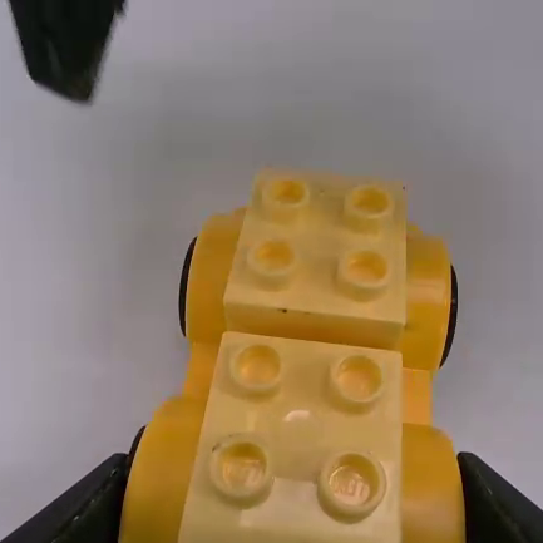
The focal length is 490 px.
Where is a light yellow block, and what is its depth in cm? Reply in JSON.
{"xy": [292, 511], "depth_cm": 7.0}
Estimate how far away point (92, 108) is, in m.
0.178
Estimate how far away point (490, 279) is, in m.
0.142
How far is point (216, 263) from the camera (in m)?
0.101
